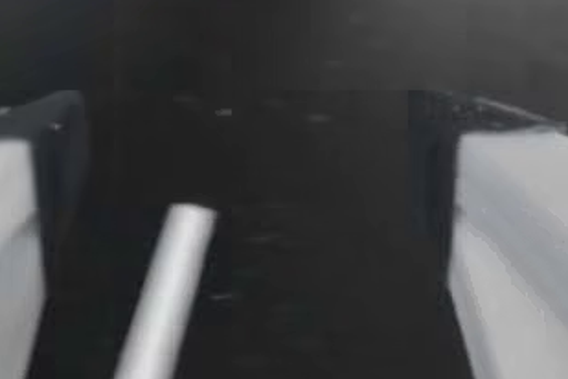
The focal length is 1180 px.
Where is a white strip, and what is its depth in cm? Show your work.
Location: (155, 326)
Opposite edges: (127, 334), (179, 351)
Size in pixels = sqrt((179 - 127)^2 + (351 - 334)^2) = 55 px
Real size: about 1.5 cm
Depth = focal length * real size / size in pixels = 1180 * 1.5 / 55 = 32.2 cm
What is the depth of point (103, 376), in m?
0.316
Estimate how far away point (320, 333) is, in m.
0.346
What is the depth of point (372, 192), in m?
0.391
